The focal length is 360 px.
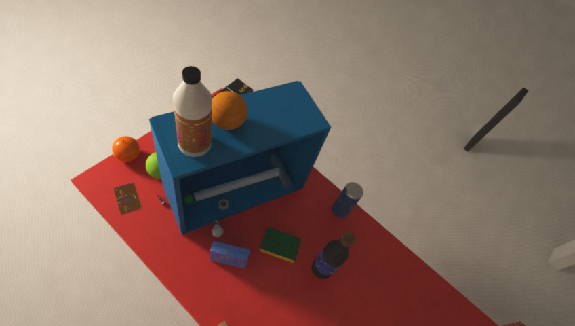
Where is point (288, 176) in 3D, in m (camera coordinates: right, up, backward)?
(0.003, -0.042, -1.098)

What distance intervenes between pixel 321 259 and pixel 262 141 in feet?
1.099

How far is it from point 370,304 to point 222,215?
46.7 cm

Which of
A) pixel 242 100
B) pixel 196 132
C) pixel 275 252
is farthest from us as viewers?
pixel 275 252

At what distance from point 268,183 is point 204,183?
0.615 feet

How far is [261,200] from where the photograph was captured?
1.062 meters

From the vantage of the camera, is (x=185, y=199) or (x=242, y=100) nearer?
(x=242, y=100)

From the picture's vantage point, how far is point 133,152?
40.45 inches

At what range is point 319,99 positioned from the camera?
2.428 metres

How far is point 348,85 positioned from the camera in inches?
100.54

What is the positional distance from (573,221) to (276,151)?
2.168 m

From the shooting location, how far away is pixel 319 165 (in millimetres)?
2142

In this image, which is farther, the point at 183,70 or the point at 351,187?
the point at 351,187

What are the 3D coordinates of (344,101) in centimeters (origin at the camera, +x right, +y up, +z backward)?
(38.3, 41.5, -246.0)

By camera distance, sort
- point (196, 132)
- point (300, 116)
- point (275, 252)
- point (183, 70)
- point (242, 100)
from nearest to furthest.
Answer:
point (183, 70)
point (196, 132)
point (242, 100)
point (300, 116)
point (275, 252)

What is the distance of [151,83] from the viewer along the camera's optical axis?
2239 millimetres

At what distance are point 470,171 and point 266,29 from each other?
1.735 meters

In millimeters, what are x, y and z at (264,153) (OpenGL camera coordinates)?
(-72, 31, -1153)

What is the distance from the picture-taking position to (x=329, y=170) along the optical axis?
7.004 feet

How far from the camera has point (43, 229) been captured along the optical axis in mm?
1669

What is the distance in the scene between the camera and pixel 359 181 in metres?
2.134

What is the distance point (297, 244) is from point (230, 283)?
0.662 ft
